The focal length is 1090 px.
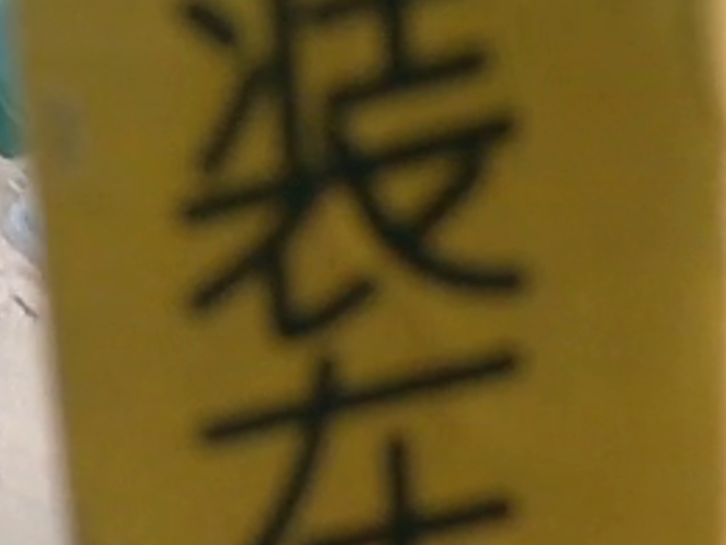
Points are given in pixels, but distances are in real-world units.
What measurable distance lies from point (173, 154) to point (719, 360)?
0.078 feet

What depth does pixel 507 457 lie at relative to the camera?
44mm

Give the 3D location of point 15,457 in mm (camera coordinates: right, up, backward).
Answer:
(-118, -64, -382)

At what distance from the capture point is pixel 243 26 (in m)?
0.046

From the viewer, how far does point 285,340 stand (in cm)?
4.6

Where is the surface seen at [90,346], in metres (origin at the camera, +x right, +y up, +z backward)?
(-0.011, -0.003, -0.047)

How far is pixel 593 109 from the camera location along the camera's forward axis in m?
0.044

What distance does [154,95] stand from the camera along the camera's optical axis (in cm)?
4.7

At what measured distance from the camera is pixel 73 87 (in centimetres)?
4.7

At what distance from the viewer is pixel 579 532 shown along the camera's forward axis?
0.143 ft

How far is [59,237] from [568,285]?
0.84 inches

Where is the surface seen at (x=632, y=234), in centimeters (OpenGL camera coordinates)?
(1.1, 0.2, -4.4)

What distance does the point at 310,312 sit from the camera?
0.046 meters

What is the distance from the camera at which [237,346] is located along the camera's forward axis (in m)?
0.046
